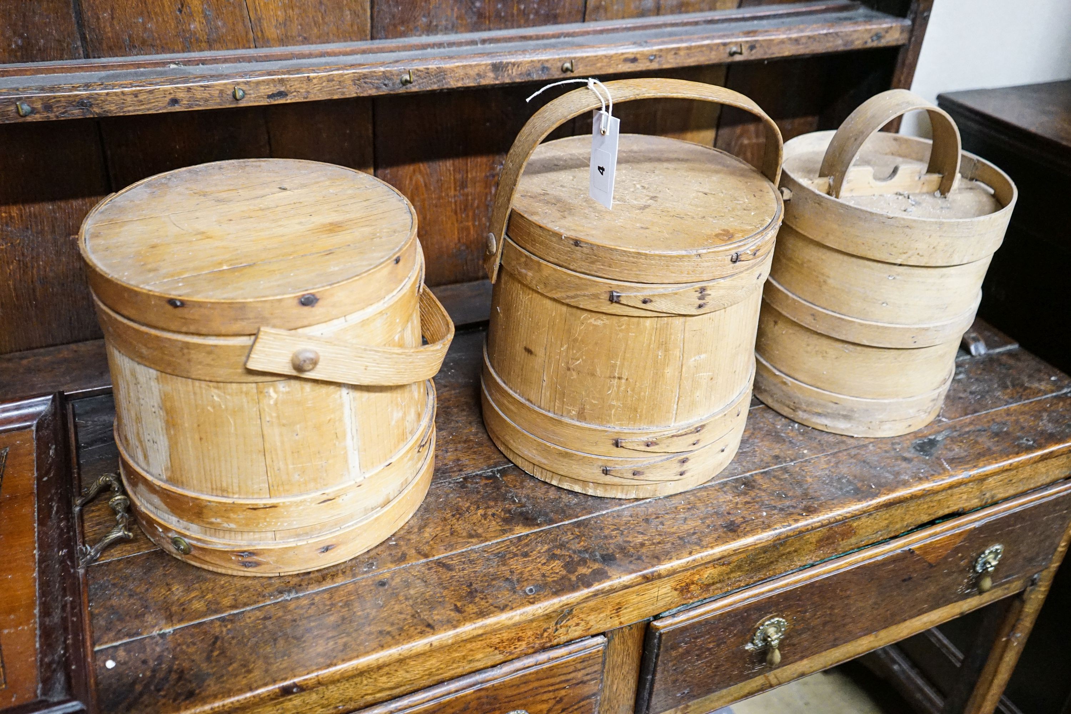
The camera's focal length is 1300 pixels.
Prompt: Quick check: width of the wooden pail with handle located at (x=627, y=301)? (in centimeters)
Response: Approximately 21.2 centimeters.

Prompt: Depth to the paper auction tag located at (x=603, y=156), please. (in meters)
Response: Approximately 1.028 meters.

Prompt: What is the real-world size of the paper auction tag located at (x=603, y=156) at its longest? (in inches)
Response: Approximately 2.9 inches.

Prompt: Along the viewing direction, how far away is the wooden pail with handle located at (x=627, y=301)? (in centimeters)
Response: Approximately 98.8 centimeters.

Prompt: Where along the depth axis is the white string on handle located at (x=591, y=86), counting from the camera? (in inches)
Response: Approximately 39.8 inches.

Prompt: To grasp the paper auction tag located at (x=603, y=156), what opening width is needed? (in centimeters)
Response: Approximately 1.9 centimeters.

